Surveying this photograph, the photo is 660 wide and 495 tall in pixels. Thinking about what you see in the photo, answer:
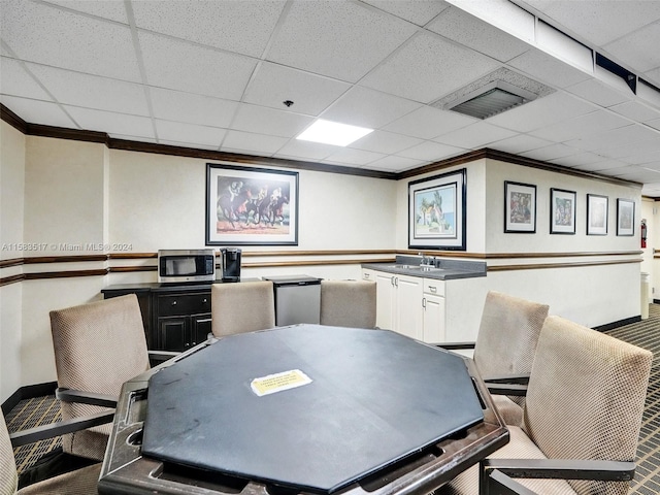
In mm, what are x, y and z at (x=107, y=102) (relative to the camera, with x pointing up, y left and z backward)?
(1148, 1760, -2539)

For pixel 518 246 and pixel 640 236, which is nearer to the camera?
pixel 518 246

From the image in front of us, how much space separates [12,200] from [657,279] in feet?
36.8

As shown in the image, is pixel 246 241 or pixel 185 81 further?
pixel 246 241

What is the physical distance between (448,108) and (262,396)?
2.56 metres

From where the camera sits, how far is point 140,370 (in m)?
1.87

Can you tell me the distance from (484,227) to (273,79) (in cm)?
295

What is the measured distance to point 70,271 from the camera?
314 cm

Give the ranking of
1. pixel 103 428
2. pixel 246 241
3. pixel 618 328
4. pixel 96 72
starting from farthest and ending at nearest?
pixel 618 328, pixel 246 241, pixel 96 72, pixel 103 428

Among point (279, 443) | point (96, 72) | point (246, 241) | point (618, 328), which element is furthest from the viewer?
point (618, 328)

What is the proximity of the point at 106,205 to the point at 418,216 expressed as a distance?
13.1ft

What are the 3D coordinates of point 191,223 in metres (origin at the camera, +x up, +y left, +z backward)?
(0.29, 1.69, -3.90)

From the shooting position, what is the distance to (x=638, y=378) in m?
1.05

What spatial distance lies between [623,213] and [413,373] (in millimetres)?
6458

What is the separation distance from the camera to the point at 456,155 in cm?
409

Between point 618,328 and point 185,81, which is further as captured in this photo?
point 618,328

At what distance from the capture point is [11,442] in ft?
3.69

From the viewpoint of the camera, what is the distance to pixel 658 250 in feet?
23.7

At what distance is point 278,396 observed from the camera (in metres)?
1.21

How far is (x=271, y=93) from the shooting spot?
2.38m

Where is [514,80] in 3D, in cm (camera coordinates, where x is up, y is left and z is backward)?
(114, -126, -219)

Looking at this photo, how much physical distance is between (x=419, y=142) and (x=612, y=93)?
1.63 m

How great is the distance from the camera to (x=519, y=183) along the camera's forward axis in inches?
163
